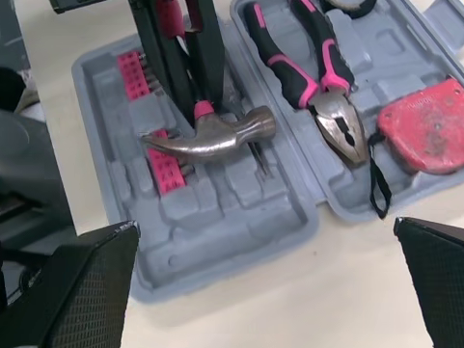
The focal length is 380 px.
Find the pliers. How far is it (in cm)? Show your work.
Pixel: (338, 114)
Opposite edges: (282, 93), (345, 65)
Apparent size = √((345 - 282)² + (93 - 65)²) = 69 px
Actual size ≈ 4.8 cm
Distance from the camera = focal length × actual size / apparent size = 380 × 4.8 / 69 = 26.4 cm
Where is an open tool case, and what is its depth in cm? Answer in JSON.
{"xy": [221, 242], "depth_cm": 23.8}
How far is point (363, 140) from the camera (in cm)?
24.0
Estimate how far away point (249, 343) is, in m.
0.219
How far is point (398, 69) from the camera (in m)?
0.261
